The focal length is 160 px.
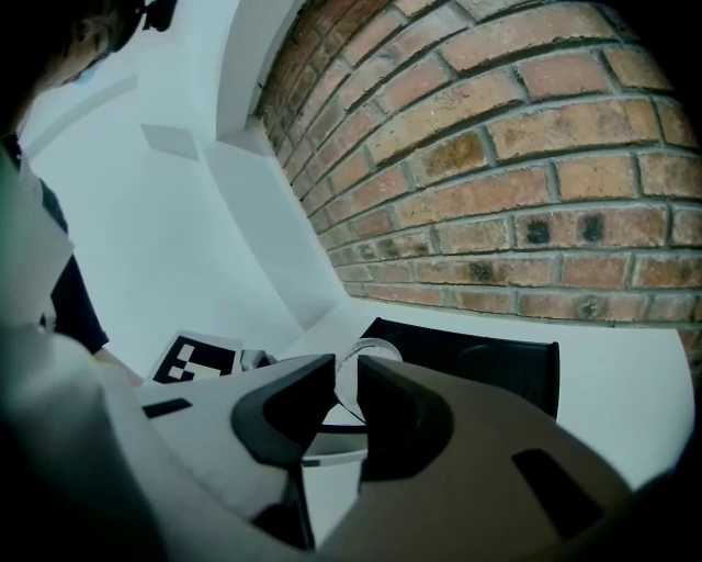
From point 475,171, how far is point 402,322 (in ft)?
1.004

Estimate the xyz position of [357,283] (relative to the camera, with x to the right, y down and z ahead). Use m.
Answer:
(0.022, 0.018, 0.498)

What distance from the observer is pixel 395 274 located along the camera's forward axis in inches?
14.33

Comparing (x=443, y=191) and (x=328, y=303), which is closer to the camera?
(x=443, y=191)

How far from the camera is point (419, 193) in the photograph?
22.9 centimetres

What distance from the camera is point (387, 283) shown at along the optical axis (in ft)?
1.314

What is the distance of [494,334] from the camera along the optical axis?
219 mm

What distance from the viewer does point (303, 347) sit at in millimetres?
429

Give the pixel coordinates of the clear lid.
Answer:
(368, 352)

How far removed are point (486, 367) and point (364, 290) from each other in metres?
0.378

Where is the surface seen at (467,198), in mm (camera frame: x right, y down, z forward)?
(159, -108, 184)

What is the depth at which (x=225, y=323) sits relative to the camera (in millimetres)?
393

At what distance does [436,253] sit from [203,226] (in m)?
0.555

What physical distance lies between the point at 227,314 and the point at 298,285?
22.3 centimetres

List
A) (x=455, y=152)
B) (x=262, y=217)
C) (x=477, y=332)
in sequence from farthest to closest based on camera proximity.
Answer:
1. (x=262, y=217)
2. (x=477, y=332)
3. (x=455, y=152)

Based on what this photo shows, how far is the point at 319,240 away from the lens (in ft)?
1.691

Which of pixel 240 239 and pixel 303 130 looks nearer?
pixel 303 130

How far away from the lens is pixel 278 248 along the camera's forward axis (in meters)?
0.460
